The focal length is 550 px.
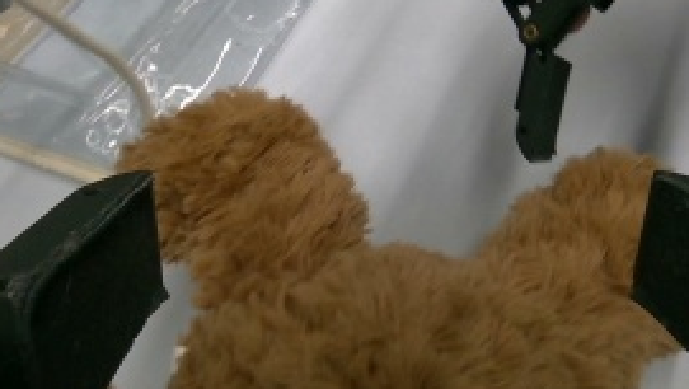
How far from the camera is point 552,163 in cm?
28.3

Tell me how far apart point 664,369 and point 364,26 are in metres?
0.25

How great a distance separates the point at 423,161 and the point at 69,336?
9.58 inches

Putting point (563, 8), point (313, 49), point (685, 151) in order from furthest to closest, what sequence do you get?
point (313, 49) > point (685, 151) > point (563, 8)

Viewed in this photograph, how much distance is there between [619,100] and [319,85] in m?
0.17

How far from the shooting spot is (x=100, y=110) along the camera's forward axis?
0.37m

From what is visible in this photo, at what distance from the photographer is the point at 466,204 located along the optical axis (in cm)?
28.1

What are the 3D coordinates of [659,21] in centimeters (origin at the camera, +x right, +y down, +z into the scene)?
(18.4, -10.1, 31.2)

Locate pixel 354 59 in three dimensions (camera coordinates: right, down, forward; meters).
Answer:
(0.006, -0.085, 0.343)

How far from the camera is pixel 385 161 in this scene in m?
0.30

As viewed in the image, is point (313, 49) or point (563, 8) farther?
point (313, 49)

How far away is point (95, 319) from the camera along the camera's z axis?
0.253ft

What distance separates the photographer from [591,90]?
299mm

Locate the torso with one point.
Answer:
(382, 339)

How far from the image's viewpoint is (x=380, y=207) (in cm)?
29.0

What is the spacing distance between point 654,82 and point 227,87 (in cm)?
25.1

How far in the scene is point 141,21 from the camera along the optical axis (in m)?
0.40

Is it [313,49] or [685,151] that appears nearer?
[685,151]
